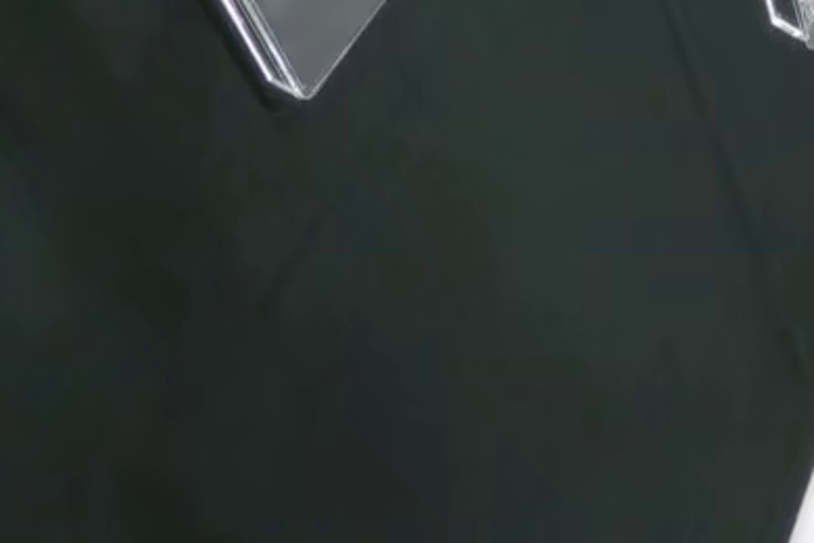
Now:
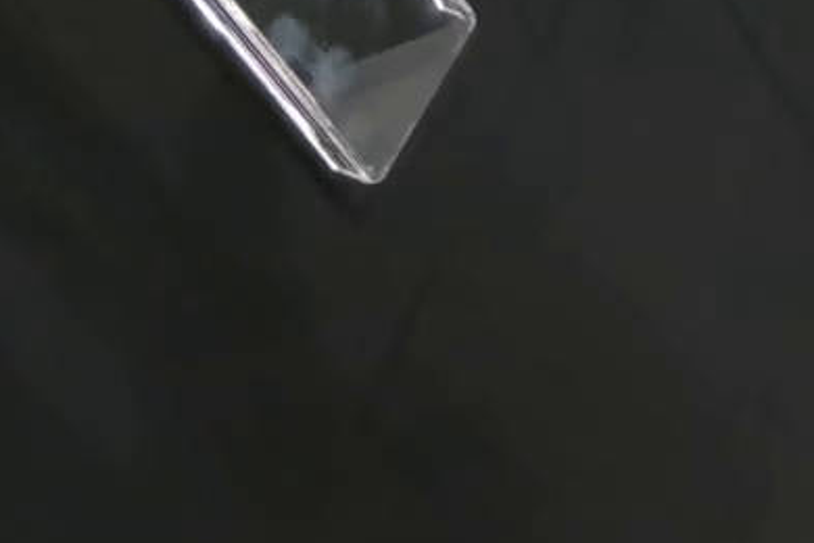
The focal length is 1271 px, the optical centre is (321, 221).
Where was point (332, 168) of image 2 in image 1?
[268, 78]
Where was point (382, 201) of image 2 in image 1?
[310, 115]
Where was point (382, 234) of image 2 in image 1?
[306, 148]
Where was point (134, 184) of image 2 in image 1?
[84, 73]
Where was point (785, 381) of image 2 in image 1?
[639, 323]
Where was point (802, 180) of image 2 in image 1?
[686, 140]
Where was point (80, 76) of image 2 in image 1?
out of view
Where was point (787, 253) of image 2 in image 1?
[661, 206]
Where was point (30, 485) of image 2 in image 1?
out of view
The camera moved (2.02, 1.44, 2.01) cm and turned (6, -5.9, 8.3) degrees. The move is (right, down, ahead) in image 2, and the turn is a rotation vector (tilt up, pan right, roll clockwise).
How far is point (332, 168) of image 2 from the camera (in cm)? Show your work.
Match in image 1: (268, 78)
Lens distortion: small
With the camera's turn undone = (268, 78) rotated by (-6, 5.9, -8.3) degrees = (388, 211)
Disparity in x = 388 - 332 = 56 px
Pixels from centre = 388 - 321 = 67 px
Depth = (focal length * move right - pixels from centre * move ahead) / disparity = (1271 * 2.02 - 67 * 2.01) / 56 = (2567.42 - 134.67) / 56 = 2432.75 / 56 = 43.4 cm
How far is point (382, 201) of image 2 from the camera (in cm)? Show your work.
Match in image 1: (310, 115)
Lens distortion: small
With the camera's turn undone = (310, 115) rotated by (-6, 5.9, -8.3) degrees = (435, 241)
Disparity in x = 435 - 382 = 53 px
Pixels from centre = 435 - 321 = 114 px
Depth = (focal length * move right - pixels from centre * move ahead) / disparity = (1271 * 2.02 - 114 * 2.01) / 53 = (2567.42 - 229.14) / 53 = 2338.28 / 53 = 44.1 cm
